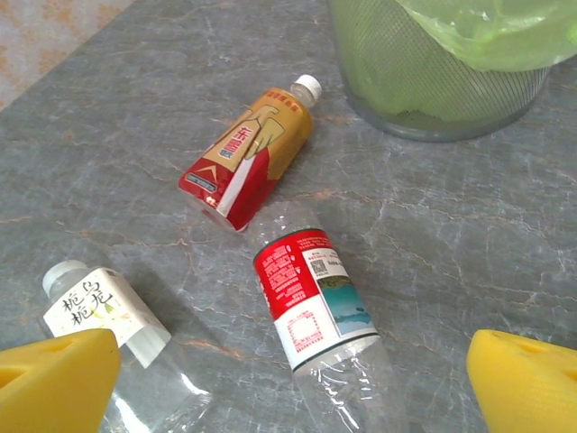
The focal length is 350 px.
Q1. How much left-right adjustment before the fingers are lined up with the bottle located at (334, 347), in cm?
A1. right by 2.6 centimeters

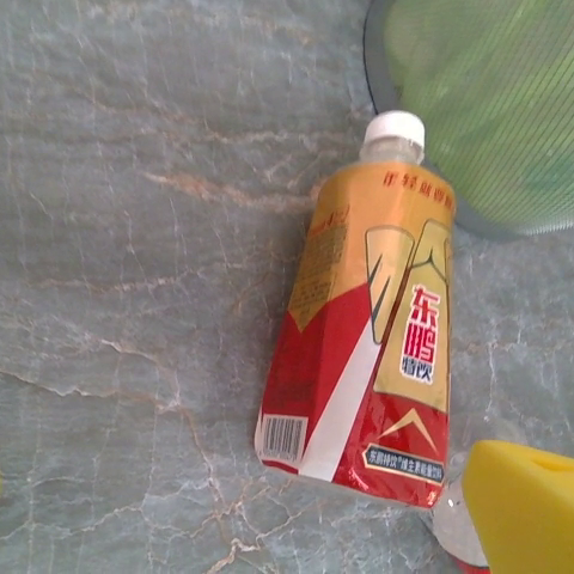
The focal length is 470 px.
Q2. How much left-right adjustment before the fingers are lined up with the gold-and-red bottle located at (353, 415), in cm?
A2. right by 4.4 centimeters

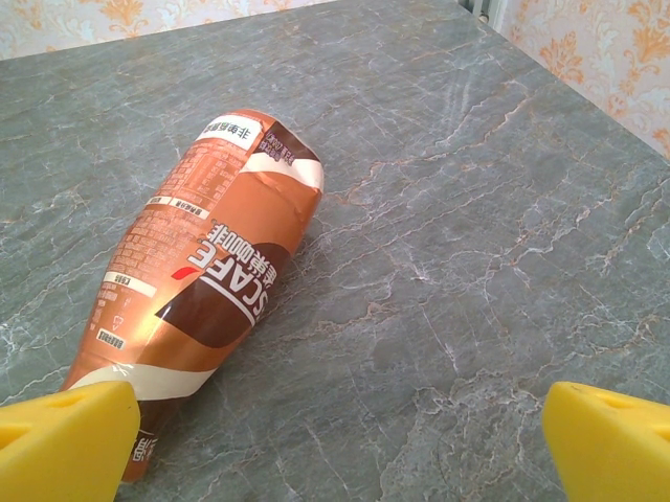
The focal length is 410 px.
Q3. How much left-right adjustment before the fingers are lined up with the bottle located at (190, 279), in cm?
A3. left by 4.9 centimeters

